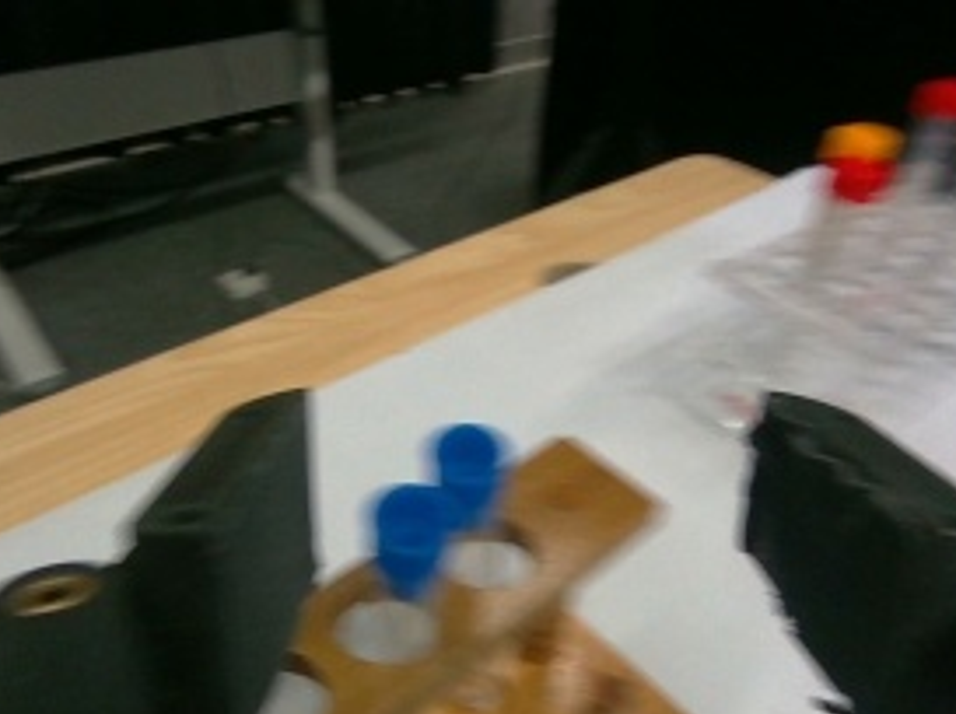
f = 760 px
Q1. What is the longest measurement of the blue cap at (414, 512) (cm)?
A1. 2.1 centimeters

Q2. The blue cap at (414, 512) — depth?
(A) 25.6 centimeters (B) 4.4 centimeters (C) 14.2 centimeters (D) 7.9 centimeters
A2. (C) 14.2 centimeters

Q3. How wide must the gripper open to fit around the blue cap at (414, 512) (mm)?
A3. 13 millimeters

